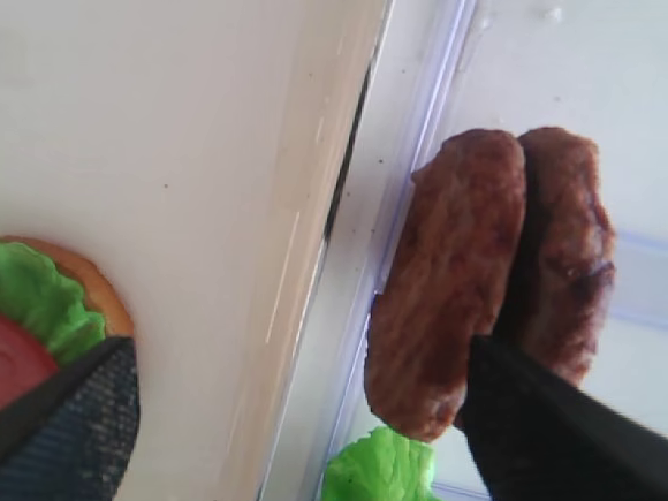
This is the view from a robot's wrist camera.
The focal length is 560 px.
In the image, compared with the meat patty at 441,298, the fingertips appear lower.
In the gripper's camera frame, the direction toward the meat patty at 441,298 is up.
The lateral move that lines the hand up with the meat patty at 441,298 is 3.3 cm right.
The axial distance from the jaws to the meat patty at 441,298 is 1.3 cm.
